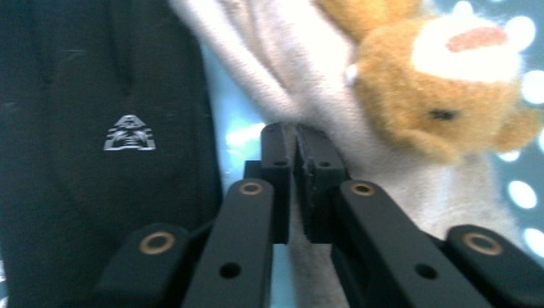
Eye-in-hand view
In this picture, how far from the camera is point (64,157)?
0.091 meters
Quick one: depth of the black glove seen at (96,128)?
0.093 meters
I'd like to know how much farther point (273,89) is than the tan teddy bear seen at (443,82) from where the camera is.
0.025 meters
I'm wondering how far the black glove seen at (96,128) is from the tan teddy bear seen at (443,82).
0.103 meters
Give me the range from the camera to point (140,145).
0.096 meters
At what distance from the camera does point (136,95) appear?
0.098 meters
